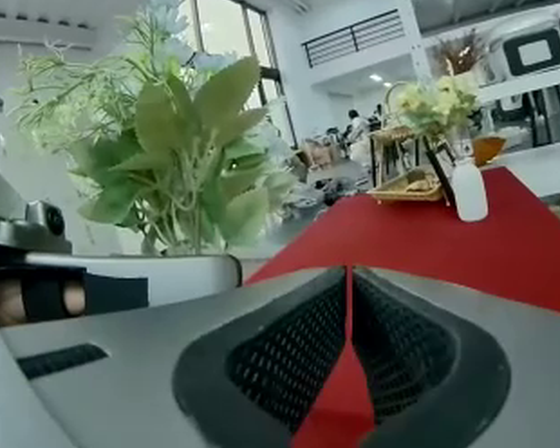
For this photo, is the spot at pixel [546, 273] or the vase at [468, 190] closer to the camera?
the spot at pixel [546, 273]
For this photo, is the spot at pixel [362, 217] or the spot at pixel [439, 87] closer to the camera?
the spot at pixel [439, 87]
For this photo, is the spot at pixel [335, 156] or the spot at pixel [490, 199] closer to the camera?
the spot at pixel [490, 199]
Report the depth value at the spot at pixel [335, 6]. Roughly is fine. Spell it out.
four hundred ninety-nine centimetres
